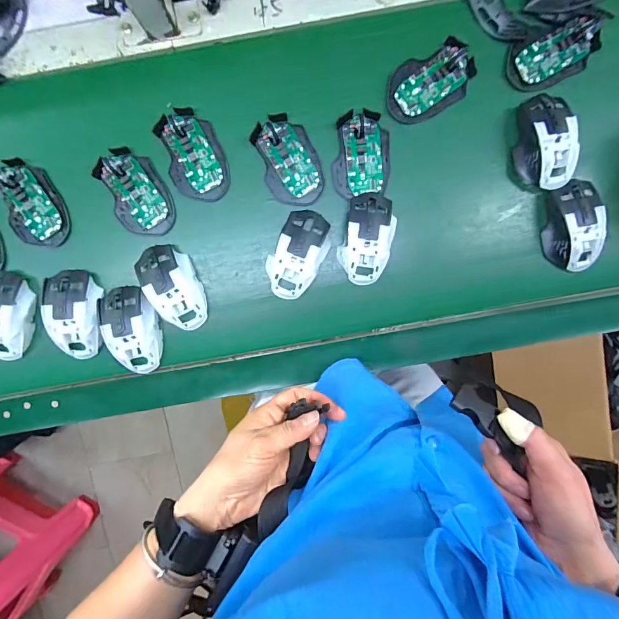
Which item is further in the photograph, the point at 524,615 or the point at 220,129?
the point at 220,129

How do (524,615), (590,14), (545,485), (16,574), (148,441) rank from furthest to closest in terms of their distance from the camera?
(148,441) → (16,574) → (590,14) → (545,485) → (524,615)

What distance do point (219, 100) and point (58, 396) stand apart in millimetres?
450

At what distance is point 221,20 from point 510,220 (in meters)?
0.457

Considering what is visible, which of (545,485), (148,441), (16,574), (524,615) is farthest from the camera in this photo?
(148,441)

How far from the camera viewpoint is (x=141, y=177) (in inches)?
19.35

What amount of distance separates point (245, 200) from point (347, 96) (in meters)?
0.187

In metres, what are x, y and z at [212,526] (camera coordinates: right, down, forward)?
(-0.078, 0.174, 0.305)

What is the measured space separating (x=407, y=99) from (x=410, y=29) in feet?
0.278

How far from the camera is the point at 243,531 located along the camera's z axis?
0.310 meters

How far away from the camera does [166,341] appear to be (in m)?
0.520

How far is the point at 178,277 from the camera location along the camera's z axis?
0.482 metres

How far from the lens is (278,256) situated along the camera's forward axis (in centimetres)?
48.3

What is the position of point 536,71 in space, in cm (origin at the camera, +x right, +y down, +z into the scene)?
(28.7, -30.0, 48.2)

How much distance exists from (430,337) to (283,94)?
376mm

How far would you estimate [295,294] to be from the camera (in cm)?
50.5

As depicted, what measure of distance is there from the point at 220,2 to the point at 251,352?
1.457 feet

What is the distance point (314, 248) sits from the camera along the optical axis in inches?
18.93

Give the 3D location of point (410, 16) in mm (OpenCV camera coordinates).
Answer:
(127, -369, 480)

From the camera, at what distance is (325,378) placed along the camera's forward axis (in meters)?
0.447

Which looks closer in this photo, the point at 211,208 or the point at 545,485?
the point at 545,485

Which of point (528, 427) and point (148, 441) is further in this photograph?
point (148, 441)

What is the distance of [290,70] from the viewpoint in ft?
1.581
